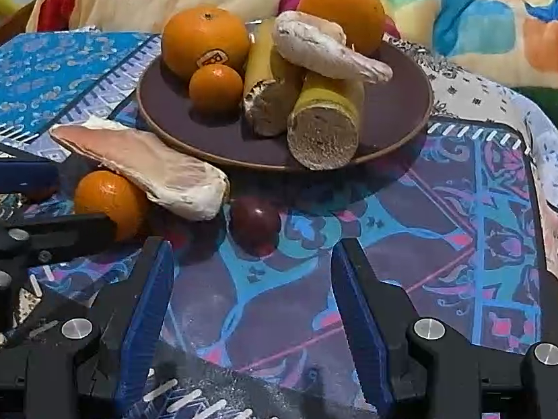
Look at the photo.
1. Give me the range from the camera to the small dark red fruit at column 255, row 217.
A: 6.2 cm
B: 18.9 cm
C: 3.6 cm
D: 10.8 cm
B
2. How wide must the gripper open to fit around the small dark red fruit at column 255, row 217?
A: 5.2 cm
B: 2.4 cm
B
3. What distance separates the dark plate at column 397, row 108 from the camera?
A: 11.4 cm
B: 54.3 cm
C: 5.3 cm
D: 24.9 cm
D
4. How long would a straight line from the peeled pomelo segment at column 188, row 186 to the dark plate at column 397, row 108 be?
A: 28.4 cm
B: 14.4 cm
B
